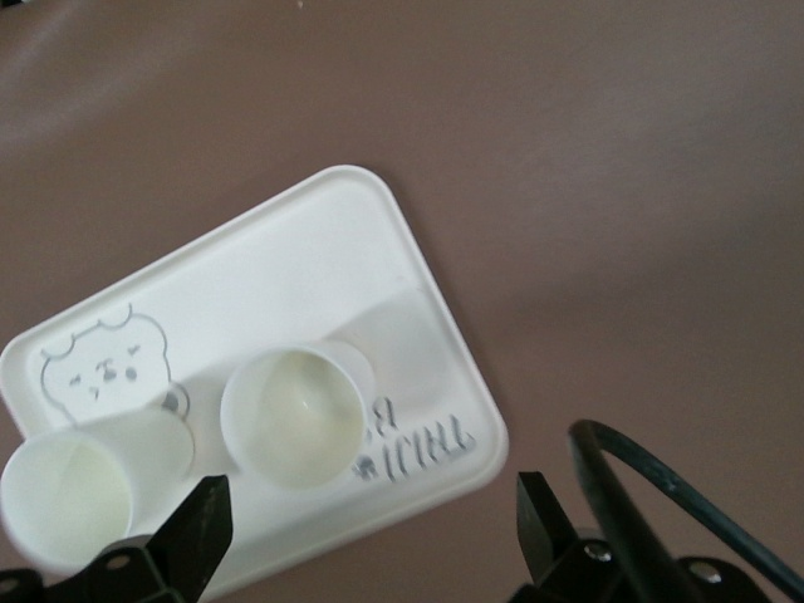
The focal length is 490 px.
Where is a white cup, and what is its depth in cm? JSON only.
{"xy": [77, 486], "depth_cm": 27.0}
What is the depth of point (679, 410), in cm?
30.0
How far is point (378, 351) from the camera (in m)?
0.316
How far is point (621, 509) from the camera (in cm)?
9.7
